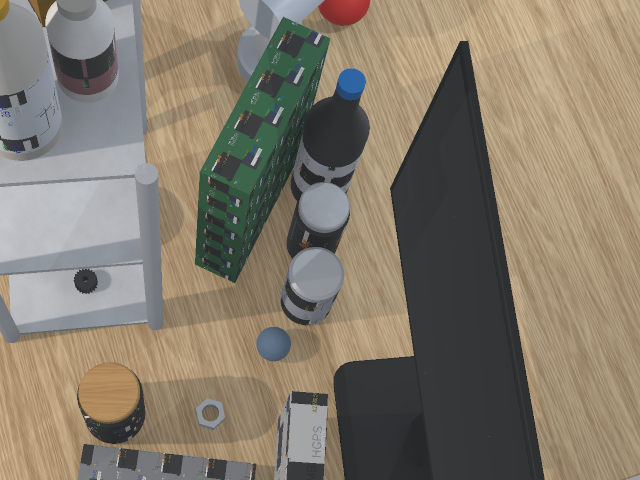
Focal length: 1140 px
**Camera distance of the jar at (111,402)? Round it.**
Around 1.2 meters.

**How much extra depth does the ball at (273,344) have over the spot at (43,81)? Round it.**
Around 0.5 meters.

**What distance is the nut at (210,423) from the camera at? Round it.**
Around 1.4 meters.

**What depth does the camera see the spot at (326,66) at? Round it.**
Around 1.6 meters.

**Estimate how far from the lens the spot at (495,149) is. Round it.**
Around 1.6 meters.

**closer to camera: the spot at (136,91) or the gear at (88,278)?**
The spot at (136,91).

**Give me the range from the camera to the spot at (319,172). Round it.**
Around 1.4 meters.

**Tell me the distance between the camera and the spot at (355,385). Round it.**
Around 1.4 meters.

